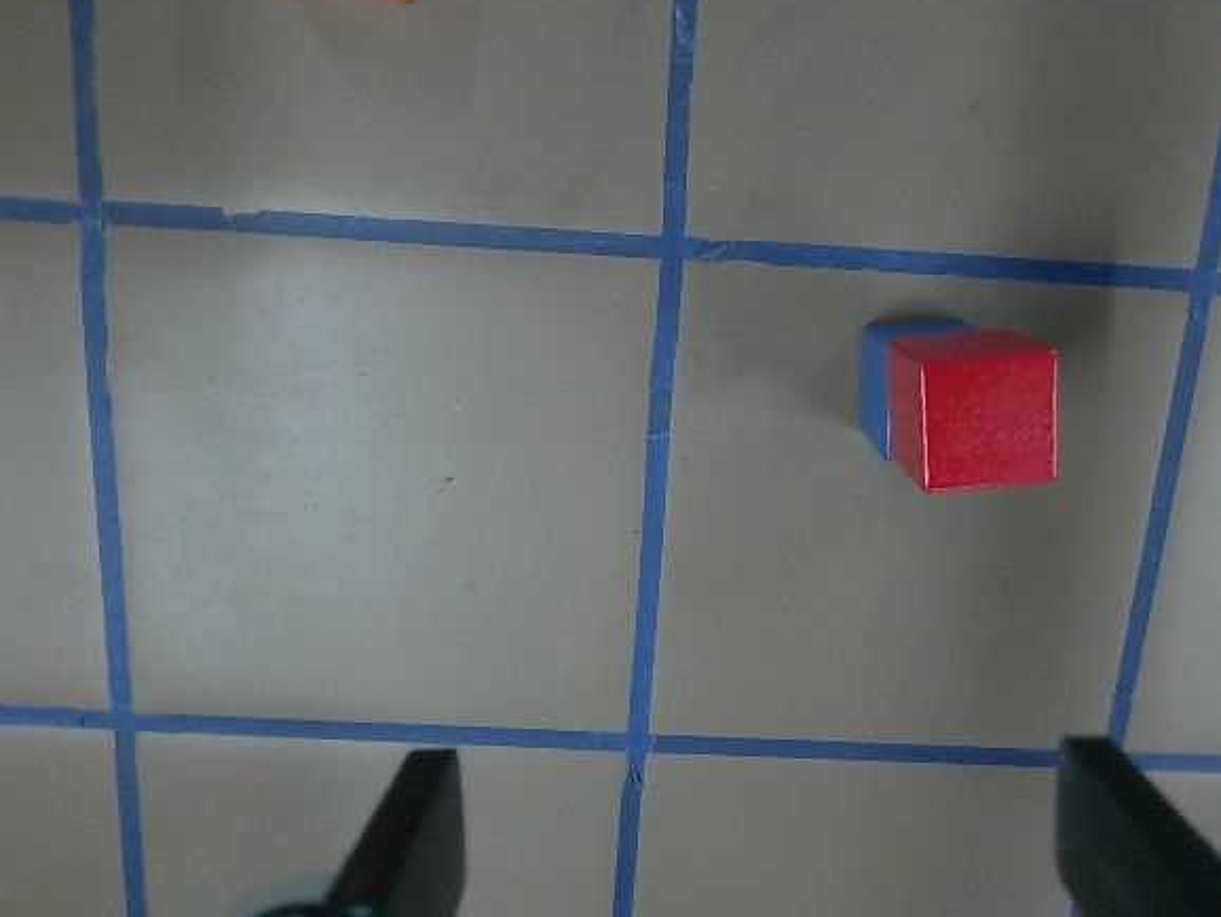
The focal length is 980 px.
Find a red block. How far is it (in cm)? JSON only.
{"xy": [974, 394], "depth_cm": 34.6}
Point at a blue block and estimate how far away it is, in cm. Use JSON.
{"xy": [875, 408], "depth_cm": 41.5}
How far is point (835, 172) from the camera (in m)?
0.420
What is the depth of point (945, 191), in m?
0.424
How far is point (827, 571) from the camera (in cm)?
46.2
